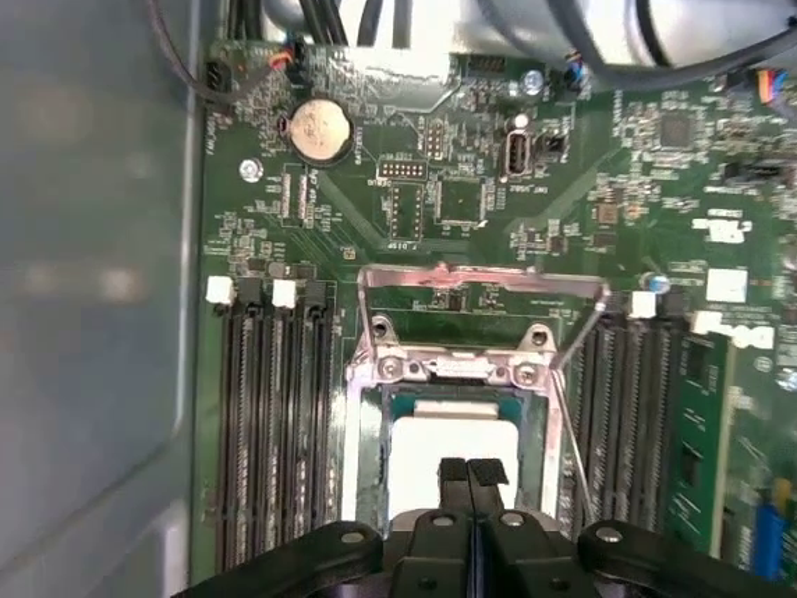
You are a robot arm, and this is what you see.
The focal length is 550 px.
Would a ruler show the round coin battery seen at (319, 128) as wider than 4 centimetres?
No

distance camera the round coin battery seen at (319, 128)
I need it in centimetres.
18.5 centimetres

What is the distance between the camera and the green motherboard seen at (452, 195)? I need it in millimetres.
194 millimetres

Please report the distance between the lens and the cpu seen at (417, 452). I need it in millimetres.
189 millimetres

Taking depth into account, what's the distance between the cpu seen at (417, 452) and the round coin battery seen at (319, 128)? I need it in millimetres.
115 millimetres

